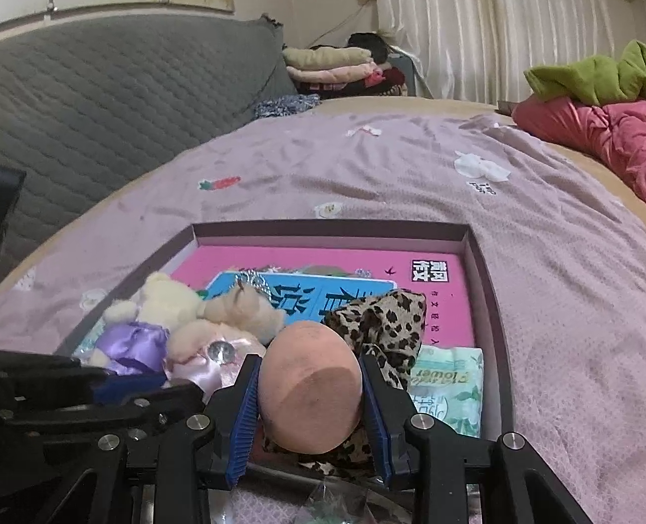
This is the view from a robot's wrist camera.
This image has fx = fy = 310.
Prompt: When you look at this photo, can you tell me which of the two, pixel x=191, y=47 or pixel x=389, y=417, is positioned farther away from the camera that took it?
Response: pixel x=191, y=47

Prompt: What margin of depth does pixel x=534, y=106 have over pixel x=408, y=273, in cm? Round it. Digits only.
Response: 42

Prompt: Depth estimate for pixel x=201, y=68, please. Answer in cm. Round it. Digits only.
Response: 92

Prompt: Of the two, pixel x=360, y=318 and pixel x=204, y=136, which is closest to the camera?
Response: pixel x=360, y=318

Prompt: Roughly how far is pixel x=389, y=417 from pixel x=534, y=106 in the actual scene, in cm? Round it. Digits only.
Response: 101

